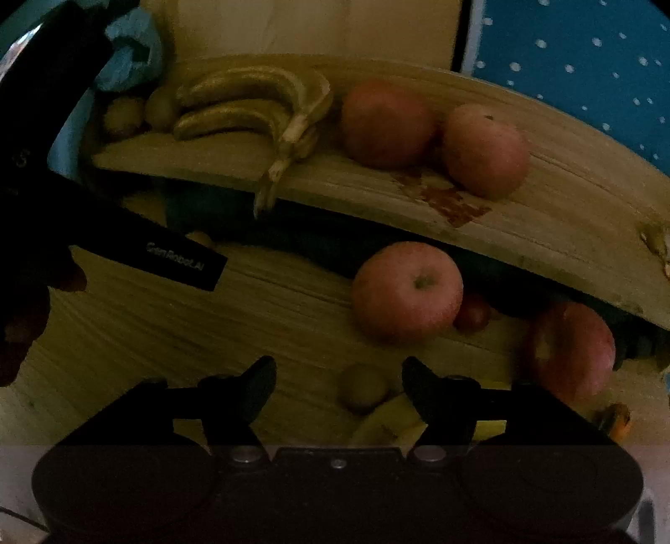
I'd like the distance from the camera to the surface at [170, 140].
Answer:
Maybe 22.9 cm.
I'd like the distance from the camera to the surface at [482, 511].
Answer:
Maybe 3.7 cm.
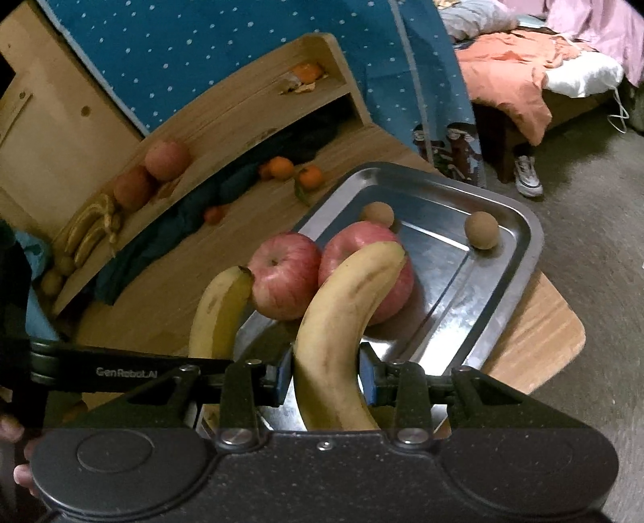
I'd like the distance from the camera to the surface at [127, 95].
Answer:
Maybe 31.5 cm.
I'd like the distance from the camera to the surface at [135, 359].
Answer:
Maybe 12.0 cm.
